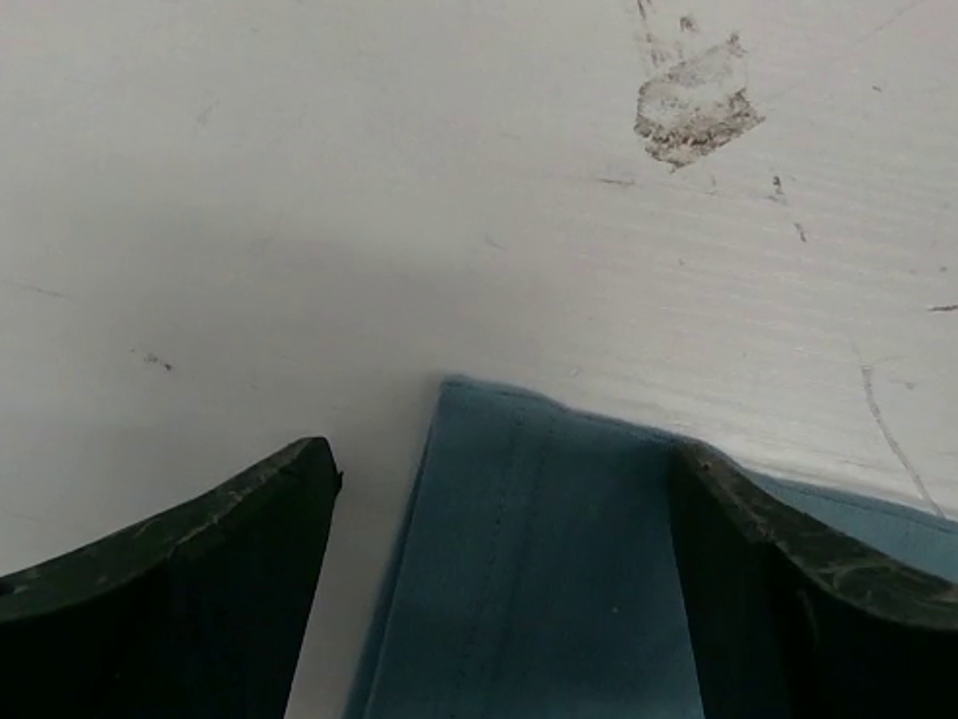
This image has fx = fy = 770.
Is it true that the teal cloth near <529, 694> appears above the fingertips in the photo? no
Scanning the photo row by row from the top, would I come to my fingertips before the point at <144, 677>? yes
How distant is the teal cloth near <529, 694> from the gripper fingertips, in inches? 1.8
